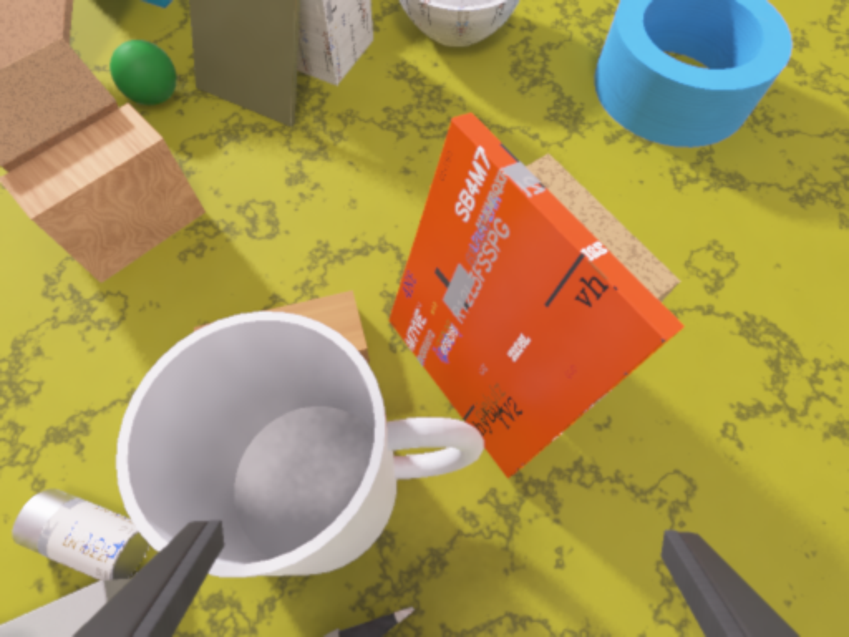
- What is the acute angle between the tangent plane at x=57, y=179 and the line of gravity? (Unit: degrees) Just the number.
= 90
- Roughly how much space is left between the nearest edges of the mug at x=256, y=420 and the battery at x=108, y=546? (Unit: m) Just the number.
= 0.034
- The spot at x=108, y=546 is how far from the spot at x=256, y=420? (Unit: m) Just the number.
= 0.079
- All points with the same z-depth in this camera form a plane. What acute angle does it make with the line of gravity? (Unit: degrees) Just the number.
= 65
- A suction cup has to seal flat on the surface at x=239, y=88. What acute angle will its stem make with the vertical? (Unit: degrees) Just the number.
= 65
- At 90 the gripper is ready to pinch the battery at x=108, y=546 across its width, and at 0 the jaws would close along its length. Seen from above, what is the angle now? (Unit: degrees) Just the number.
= 18
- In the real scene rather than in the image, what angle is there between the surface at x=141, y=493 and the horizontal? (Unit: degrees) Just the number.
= 89
